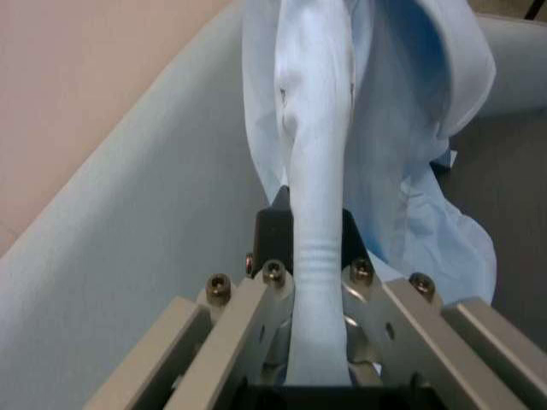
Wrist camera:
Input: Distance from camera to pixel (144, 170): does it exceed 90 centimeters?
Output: no
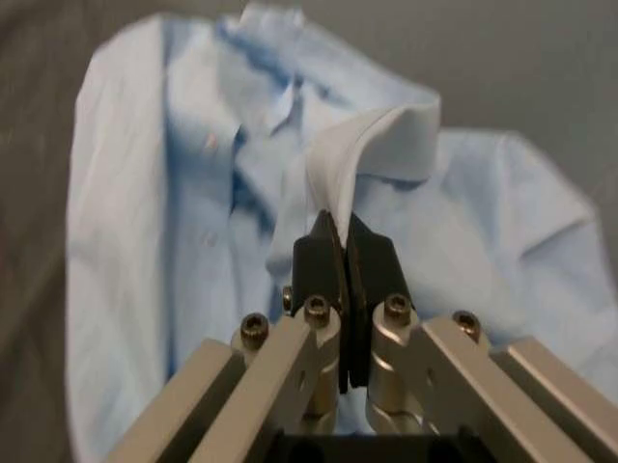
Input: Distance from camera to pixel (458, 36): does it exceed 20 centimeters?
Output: yes
